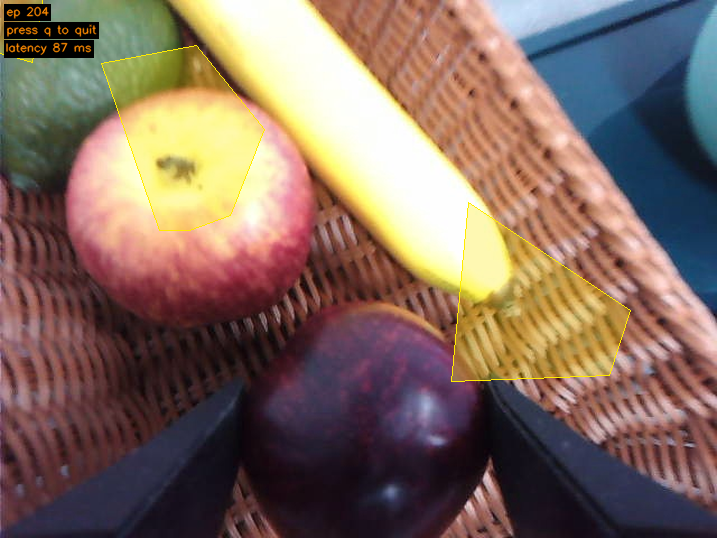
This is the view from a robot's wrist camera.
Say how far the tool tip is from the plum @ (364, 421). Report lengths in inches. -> 0.8 inches
